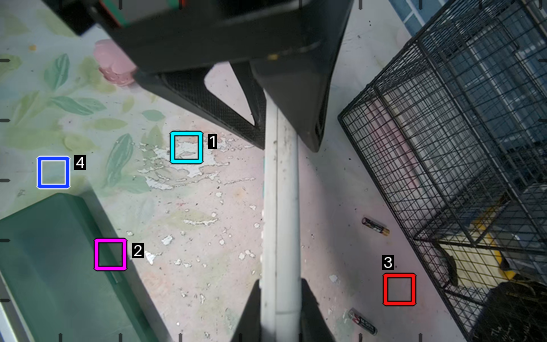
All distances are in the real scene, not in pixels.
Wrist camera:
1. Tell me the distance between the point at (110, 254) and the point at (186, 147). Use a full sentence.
Taking depth into account, the point at (110, 254) and the point at (186, 147) are 0.141 meters apart.
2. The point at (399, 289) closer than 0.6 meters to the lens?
yes
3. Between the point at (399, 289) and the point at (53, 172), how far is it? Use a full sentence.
The 3D distance between the point at (53, 172) and the point at (399, 289) comes to 0.477 meters.
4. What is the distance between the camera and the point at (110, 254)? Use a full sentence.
By my estimate, the point at (110, 254) is 0.214 meters from the camera.
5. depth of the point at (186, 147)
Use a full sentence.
From the viewpoint of this photo, the point at (186, 147) is 0.260 meters away.
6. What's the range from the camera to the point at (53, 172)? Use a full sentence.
The point at (53, 172) appears at a camera distance of 0.221 meters.
